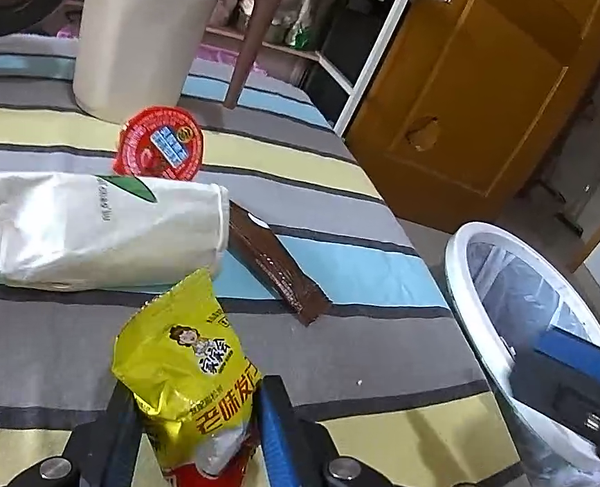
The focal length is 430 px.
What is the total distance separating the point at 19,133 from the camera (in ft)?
0.66

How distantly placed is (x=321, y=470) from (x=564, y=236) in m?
3.37

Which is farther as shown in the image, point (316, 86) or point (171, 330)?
point (316, 86)

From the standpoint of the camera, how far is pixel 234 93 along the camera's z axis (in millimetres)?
262

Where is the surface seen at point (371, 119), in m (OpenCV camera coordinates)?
(0.221, -0.363, 1.216)

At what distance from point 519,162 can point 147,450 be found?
1.67m

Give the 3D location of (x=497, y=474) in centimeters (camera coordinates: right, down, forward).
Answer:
(10.6, 10.9, 17.4)

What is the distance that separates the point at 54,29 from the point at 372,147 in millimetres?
972

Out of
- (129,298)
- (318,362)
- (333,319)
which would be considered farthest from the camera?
(333,319)

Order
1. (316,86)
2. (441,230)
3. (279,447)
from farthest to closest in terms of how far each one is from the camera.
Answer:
(441,230)
(316,86)
(279,447)

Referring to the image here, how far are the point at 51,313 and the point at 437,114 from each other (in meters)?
1.30

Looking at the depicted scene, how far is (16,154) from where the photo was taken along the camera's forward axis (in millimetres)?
187

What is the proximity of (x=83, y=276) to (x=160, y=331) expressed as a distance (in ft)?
0.18

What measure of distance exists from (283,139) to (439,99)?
1.06m

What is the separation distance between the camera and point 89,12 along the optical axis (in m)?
0.20

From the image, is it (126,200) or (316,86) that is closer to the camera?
(126,200)

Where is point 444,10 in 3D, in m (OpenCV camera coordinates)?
(0.436, -0.641, 1.015)

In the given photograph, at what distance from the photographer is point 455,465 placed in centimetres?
16.7

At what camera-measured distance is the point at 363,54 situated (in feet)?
3.53

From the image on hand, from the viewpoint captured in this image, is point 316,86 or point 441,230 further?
point 441,230

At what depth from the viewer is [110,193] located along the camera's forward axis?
130 mm

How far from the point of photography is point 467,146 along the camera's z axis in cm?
136.1

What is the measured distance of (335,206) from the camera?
0.28 metres
